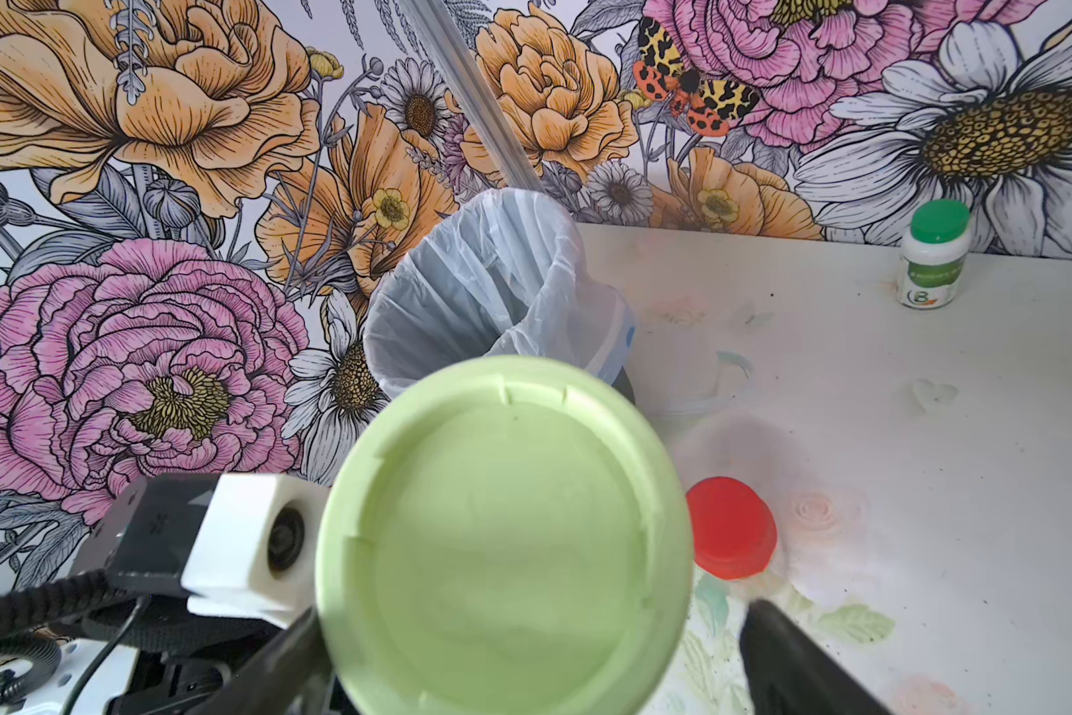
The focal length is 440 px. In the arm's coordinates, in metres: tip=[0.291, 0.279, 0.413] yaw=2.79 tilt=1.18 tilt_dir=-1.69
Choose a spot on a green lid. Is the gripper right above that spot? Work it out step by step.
Green lid: at (503, 554)
Where the gripper would land: (766, 707)
Gap right in the picture: about -0.003 m
Gap up in the picture: about 0.010 m
Picture right, in the arm's axes = (cos(yaw), sin(yaw)) = (cos(2.79), sin(2.79)) = (-0.939, 0.344)
Picture up, in the arm's axes = (-sin(yaw), cos(yaw)) = (-0.344, -0.939)
Move = gap right * picture right + gap up * picture up = -0.003 * (-0.939, 0.344) + 0.010 * (-0.344, -0.939) = (-0.001, -0.010) m
Target = tip + move = (0.291, 0.279) + (-0.001, -0.010) = (0.290, 0.269) m
Distance to move = sqrt((-0.001)^2 + (-0.010)^2) = 0.010 m
Lined up (within 0.02 m)? 0.010 < 0.02, so yes
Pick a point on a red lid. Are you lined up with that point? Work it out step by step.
Red lid: at (732, 521)
Where the gripper would land: (766, 707)
Gap right in the picture: about 0.018 m (measured parallel to the ground, though from here the point appears left of the landing spot)
Gap up in the picture: about 0.105 m
Picture right, in the arm's axes = (cos(yaw), sin(yaw)) = (cos(2.79), sin(2.79)) = (-0.939, 0.344)
Picture up, in the arm's axes = (-sin(yaw), cos(yaw)) = (-0.344, -0.939)
Move = gap right * picture right + gap up * picture up = 0.018 * (-0.939, 0.344) + 0.105 * (-0.344, -0.939) = (-0.053, -0.092) m
Target = tip + move = (0.291, 0.279) + (-0.053, -0.092) = (0.238, 0.187) m
Distance to move = sqrt((-0.053)^2 + (-0.092)^2) = 0.106 m
Lined up (within 0.02 m)? 0.106 >= 0.02, so no
